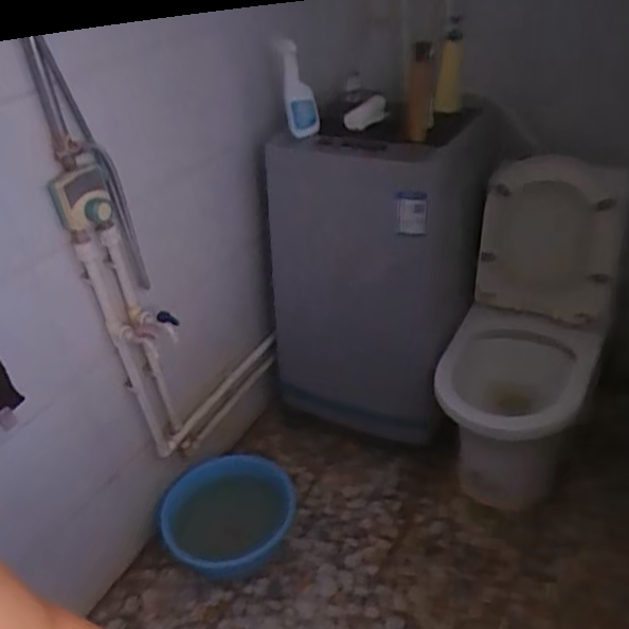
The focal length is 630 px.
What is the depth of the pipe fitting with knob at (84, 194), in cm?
123.1
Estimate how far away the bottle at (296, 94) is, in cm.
142.2
